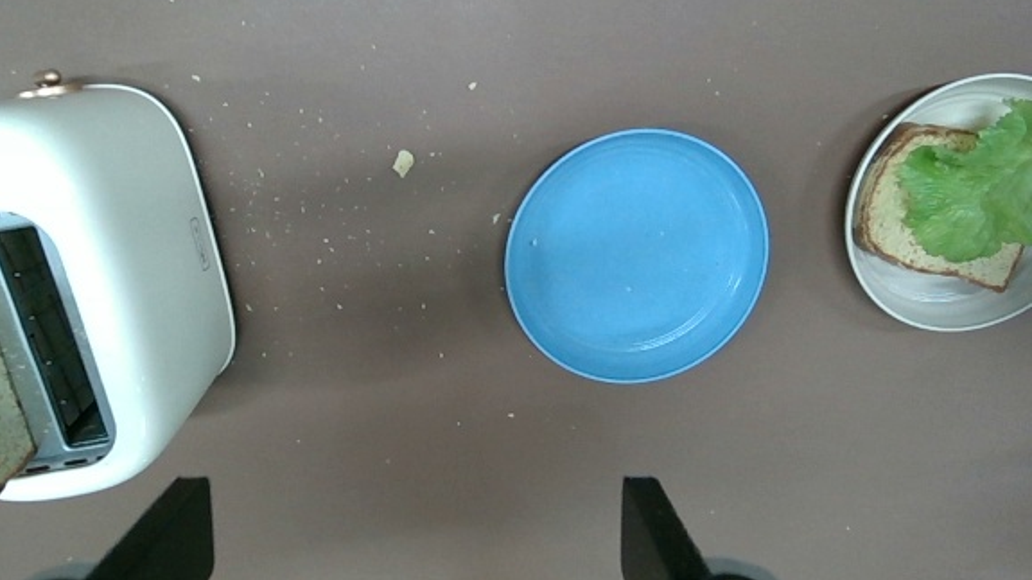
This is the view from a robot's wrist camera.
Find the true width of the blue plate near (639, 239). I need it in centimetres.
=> about 19.7 centimetres
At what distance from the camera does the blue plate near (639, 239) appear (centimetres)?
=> about 53.0 centimetres
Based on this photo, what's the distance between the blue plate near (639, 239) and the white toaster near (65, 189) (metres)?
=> about 0.382 metres
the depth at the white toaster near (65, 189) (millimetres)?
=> about 350 millimetres
